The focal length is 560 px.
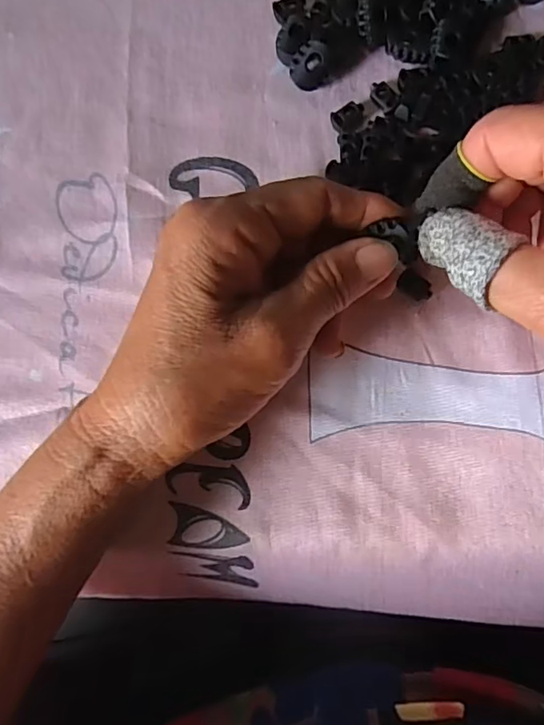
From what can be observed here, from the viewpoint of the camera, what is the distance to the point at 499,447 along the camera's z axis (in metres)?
0.232

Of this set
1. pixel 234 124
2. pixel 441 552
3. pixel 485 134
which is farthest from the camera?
pixel 234 124

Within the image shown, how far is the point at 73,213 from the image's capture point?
0.854ft

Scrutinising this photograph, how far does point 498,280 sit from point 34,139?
22.0 centimetres

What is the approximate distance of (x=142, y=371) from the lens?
0.184 m

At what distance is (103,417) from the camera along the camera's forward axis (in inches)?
7.38

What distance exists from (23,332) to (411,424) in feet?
0.577

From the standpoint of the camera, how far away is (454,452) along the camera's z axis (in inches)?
9.26

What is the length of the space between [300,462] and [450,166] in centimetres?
13.4

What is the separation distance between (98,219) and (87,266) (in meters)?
0.022

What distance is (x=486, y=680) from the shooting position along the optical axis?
0.833ft

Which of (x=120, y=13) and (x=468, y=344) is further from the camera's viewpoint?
(x=120, y=13)

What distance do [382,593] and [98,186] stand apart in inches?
8.83

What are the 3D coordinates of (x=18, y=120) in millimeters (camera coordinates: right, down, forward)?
(-118, -115, 267)

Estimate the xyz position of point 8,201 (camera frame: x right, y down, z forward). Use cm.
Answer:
(-12.1, -7.5, 26.5)

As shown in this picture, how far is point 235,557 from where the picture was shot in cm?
24.5

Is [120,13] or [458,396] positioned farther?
[120,13]

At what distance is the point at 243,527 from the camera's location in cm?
24.1

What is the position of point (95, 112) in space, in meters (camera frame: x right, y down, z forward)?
(-0.082, -0.118, 0.263)

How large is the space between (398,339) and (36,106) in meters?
0.202

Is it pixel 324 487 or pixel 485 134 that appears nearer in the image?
pixel 485 134

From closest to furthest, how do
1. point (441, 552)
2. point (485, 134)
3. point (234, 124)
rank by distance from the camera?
1. point (485, 134)
2. point (441, 552)
3. point (234, 124)

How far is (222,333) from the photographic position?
0.183 meters
